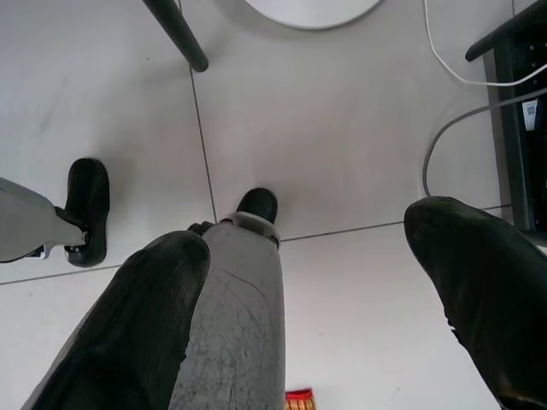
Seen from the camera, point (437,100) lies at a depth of 602 mm.
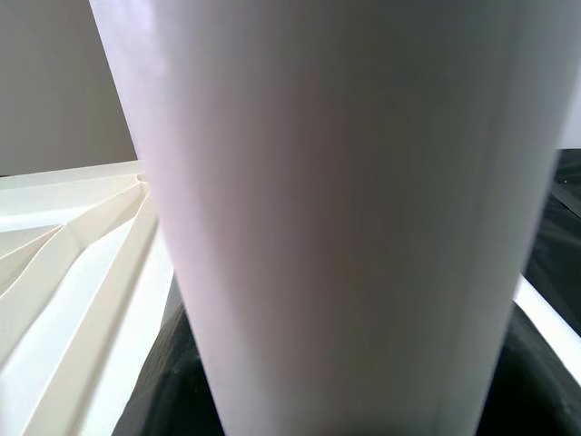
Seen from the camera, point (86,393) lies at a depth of 191 mm.
